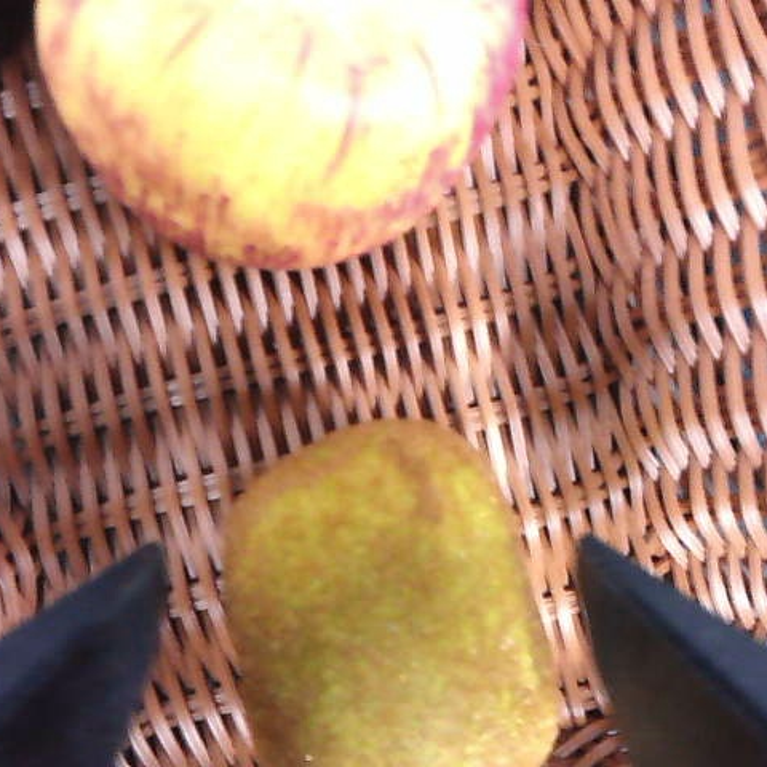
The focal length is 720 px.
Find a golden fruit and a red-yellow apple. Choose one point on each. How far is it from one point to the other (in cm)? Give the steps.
Golden fruit: at (387, 590), depth ≈ 10.6 cm
Red-yellow apple: at (283, 112), depth ≈ 8.8 cm
Difference across the image ≈ 6.4 cm
Depth difference = 10.6 - 8.8 = 1.8 cm
Straight-line distance = √(difference across the image² + depth difference²) = √(6.4² + 1.8²) = 6.6 cm
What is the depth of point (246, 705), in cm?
11.3
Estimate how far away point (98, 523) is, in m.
0.149
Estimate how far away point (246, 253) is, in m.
0.112
